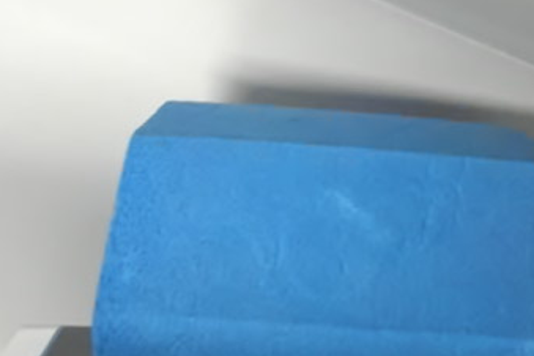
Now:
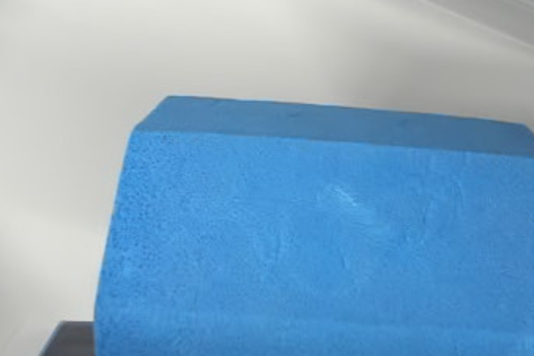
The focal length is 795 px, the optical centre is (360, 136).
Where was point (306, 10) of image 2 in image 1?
[302, 49]
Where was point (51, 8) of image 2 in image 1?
out of view
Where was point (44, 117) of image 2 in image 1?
out of view
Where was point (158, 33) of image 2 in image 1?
[105, 79]
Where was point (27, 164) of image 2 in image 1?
out of view
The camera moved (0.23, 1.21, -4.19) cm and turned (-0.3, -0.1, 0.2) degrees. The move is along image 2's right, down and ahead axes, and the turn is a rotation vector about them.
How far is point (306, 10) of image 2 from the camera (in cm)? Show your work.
In image 1: (302, 49)
Lens distortion: small
With the camera's turn undone = (302, 49) rotated by (0.3, 0.1, -0.2) degrees = (303, 45)
Shift in y = 45 - 10 = 35 px
Pixels from centre = 45 - 136 = -91 px
Depth = (focal length · move down - pixels from centre · move ahead) / shift = (795 · 1.21 - (-91) · (-4.19)) / 35 = (961.95 - 381.29) / 35 = 580.66 / 35 = 16.6 cm
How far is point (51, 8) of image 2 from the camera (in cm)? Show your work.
In image 1: out of view, so can't triangulate
Estimated depth ≈ 16.8 cm
